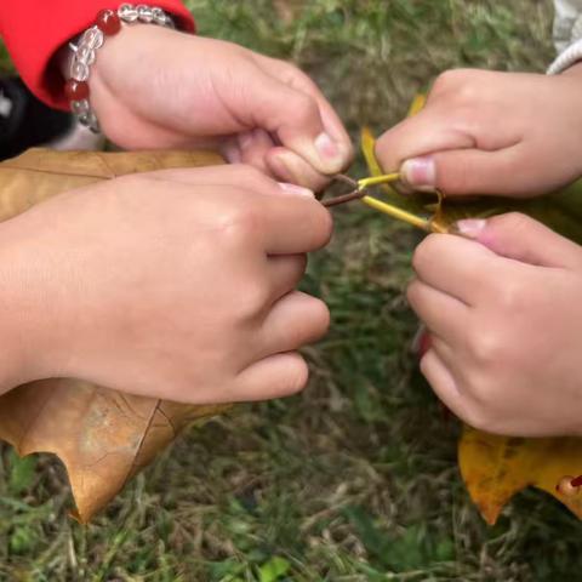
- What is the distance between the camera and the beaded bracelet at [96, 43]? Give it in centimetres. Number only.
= 45.9
